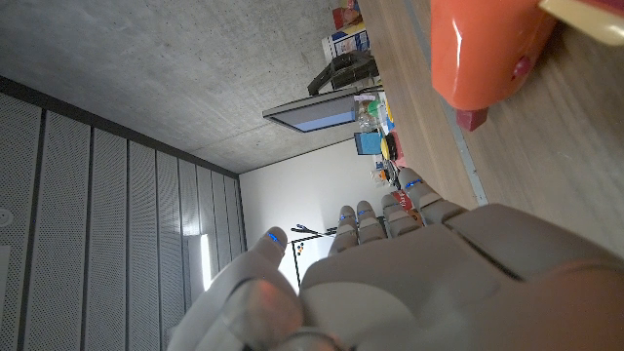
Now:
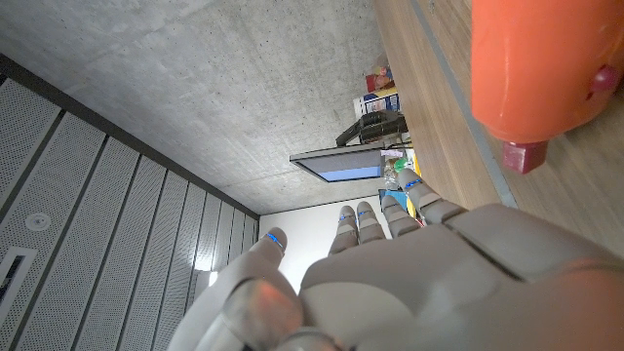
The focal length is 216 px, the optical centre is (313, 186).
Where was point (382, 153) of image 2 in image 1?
[355, 98]
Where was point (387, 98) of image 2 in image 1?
[356, 36]
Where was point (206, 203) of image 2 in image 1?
[179, 170]
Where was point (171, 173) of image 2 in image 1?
[132, 143]
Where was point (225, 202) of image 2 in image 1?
[200, 166]
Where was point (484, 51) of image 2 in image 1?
[440, 39]
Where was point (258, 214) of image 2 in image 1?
[237, 173]
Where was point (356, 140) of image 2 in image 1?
[328, 87]
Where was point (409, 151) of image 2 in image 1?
[381, 94]
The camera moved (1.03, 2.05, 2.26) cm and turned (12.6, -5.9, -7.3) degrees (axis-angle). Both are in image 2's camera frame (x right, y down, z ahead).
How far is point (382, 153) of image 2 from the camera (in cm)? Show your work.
Match in image 1: (355, 98)
Lens distortion: small, but non-square pixels can throw off triangulation
Estimated depth ≈ 84.0 cm
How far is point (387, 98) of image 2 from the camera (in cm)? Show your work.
Match in image 1: (356, 36)
Lens distortion: small, but non-square pixels can throw off triangulation
Estimated depth ≈ 96.7 cm
